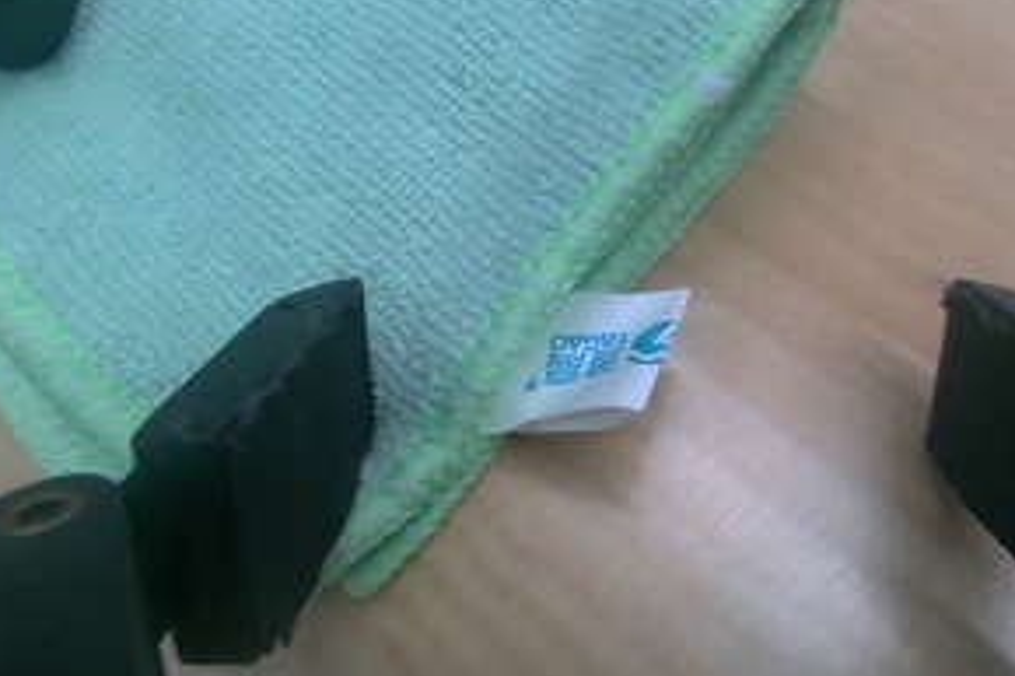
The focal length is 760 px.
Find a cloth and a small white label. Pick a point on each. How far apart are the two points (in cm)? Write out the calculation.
Cloth: pixel (337, 92), depth ≈ 10.7 cm
Small white label: pixel (593, 355), depth ≈ 9.0 cm
Offset in the image plane ≈ 5.0 cm
Depth offset = 10.7 - 9.0 = 1.7 cm
Distance = √(offset in the image plane² + depth offset²) = √(5.0² + 1.7²) = 5.3 cm
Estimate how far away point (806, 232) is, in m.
0.119
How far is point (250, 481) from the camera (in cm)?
6.3
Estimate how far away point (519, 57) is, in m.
0.101
